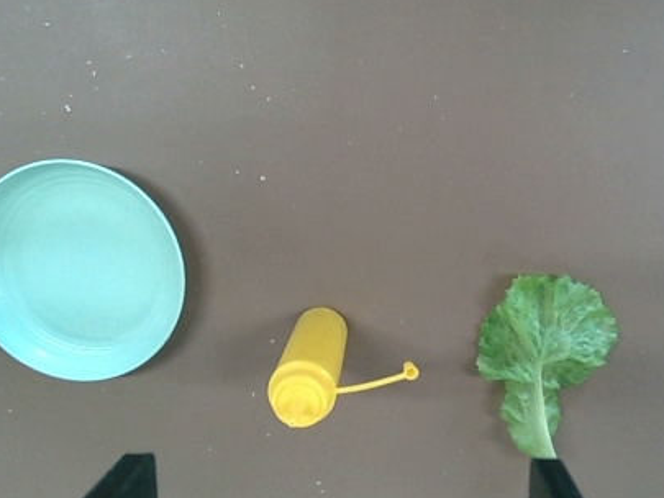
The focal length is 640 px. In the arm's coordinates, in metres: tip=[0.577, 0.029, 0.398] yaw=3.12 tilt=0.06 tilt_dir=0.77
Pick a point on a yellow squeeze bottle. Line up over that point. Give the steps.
Yellow squeeze bottle: at (305, 387)
Spot straight below the gripper: (393, 237)
Gap right in the picture ≈ -0.055 m
Gap up in the picture ≈ -0.078 m
Picture right, in the arm's axes = (cos(yaw), sin(yaw)) = (cos(3.12), sin(3.12)) = (-1.000, 0.022)
Picture up, in the arm's axes = (-sin(yaw), cos(yaw)) = (-0.022, -1.000)
Move = gap right × picture right + gap up × picture up = -0.055 × (-1.000, 0.022) + (-0.078) × (-0.022, -1.000) = (0.057, 0.077) m
Goal = tip + move = (0.577, 0.029) + (0.057, 0.077) = (0.634, 0.106) m
Distance to move = √(0.057² + 0.077²) = 0.096 m
Lined up to begin with (within 0.02 m)? 0.096 ≥ 0.02, so no
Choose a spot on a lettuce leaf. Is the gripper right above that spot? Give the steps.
Lettuce leaf: at (545, 338)
Spot straight below the gripper: (393, 237)
Gap right in the picture ≈ 0.132 m
Gap up in the picture ≈ -0.089 m
Picture right, in the arm's axes = (cos(yaw), sin(yaw)) = (cos(3.12), sin(3.12)) = (-1.000, 0.022)
Picture up, in the arm's axes = (-sin(yaw), cos(yaw)) = (-0.022, -1.000)
Move = gap right × picture right + gap up × picture up = 0.132 × (-1.000, 0.022) + (-0.089) × (-0.022, -1.000) = (-0.130, 0.092) m
Goal = tip + move = (0.577, 0.029) + (-0.130, 0.092) = (0.447, 0.121) m
Distance to move = √((-0.130)² + 0.092²) = 0.159 m
Lined up (within 0.02 m)? 0.159 ≥ 0.02, so no
